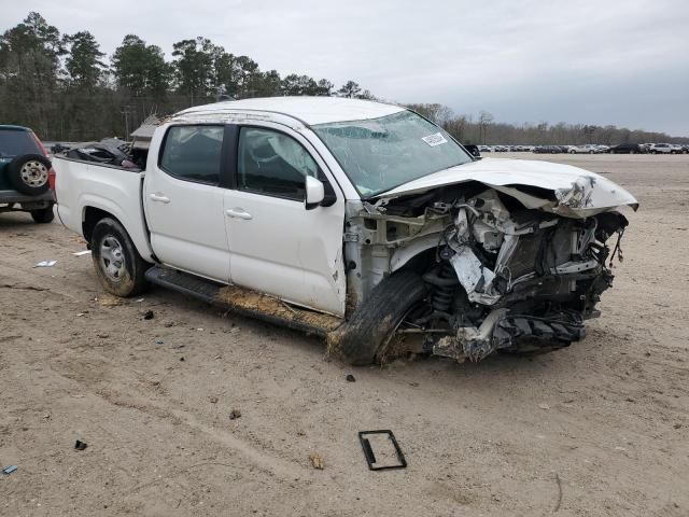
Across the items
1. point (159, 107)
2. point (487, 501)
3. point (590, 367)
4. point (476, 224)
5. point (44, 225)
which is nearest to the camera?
point (487, 501)

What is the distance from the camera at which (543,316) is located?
13.4 feet

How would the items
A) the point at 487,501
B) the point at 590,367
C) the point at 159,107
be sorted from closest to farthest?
1. the point at 487,501
2. the point at 590,367
3. the point at 159,107

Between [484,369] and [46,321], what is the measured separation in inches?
158

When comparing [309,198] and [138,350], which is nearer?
[309,198]

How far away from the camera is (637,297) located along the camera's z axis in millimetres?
5762

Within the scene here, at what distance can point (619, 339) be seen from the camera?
15.5ft

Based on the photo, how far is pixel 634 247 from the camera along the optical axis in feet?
26.9

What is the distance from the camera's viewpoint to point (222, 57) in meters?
61.5

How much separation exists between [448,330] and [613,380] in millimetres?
1241

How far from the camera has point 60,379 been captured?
414cm

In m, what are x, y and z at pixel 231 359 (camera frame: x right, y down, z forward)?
(-0.89, 0.79, 4.51)

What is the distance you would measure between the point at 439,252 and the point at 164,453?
2.09 meters

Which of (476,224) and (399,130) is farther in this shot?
(399,130)

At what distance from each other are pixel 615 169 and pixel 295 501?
3134cm

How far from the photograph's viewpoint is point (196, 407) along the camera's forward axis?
148 inches

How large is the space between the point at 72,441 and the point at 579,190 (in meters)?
3.34

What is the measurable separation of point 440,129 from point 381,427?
10.1 feet

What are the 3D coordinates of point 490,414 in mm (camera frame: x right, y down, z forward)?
(928, 990, 3635)

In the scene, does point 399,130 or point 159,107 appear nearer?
point 399,130

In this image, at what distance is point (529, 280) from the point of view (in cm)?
375

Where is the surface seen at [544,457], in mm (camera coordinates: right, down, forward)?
(1111, 1105, 3178)

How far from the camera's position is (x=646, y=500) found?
2812mm
